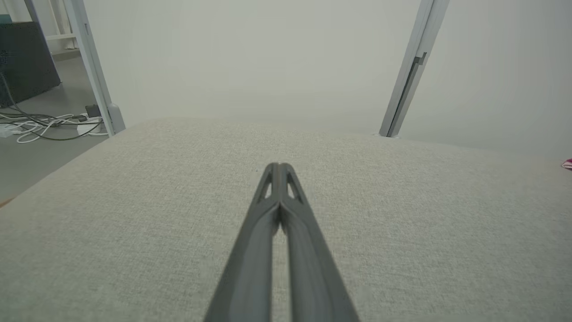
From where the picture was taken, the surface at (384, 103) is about 68.7 centimetres away.
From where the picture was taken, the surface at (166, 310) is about 15.8 centimetres away.
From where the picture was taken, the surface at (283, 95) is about 71.9 centimetres away.
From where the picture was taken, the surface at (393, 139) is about 42.1 centimetres away.
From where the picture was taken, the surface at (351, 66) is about 64.6 centimetres away.
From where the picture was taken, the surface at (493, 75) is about 60.5 centimetres away.
